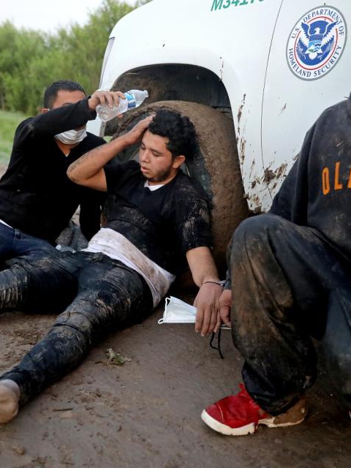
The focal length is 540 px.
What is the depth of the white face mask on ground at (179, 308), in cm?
285.2
